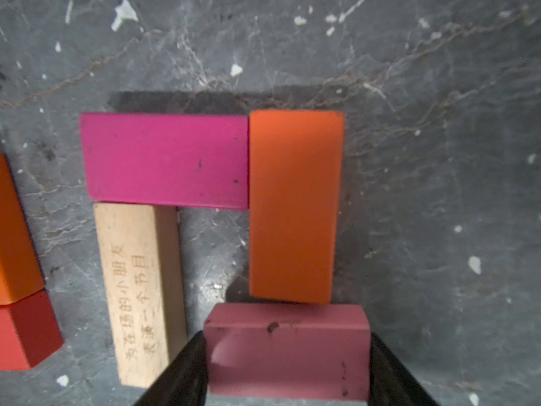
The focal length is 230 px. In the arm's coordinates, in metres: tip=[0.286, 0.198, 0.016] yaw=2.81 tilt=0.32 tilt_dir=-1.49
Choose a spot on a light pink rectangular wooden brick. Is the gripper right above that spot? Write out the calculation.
Light pink rectangular wooden brick: at (287, 356)
Going straight down, the gripper lands at: (291, 343)
Gap right in the picture ≈ 0.001 m
Gap up in the picture ≈ 0.003 m
Picture right, in the arm's axes = (cos(yaw), sin(yaw)) = (cos(2.81), sin(2.81)) = (-0.946, 0.326)
Picture up, in the arm's axes = (-sin(yaw), cos(yaw)) = (-0.326, -0.946)
Move = gap right × picture right + gap up × picture up = 0.001 × (-0.946, 0.326) + 0.003 × (-0.326, -0.946) = (-0.002, -0.003) m
Target = tip + move = (0.286, 0.198) + (-0.002, -0.003) = (0.284, 0.195) m
Distance to move = √((-0.002)² + (-0.003)²) = 0.004 m
Lined up (within 0.02 m)? 0.004 < 0.02, so yes
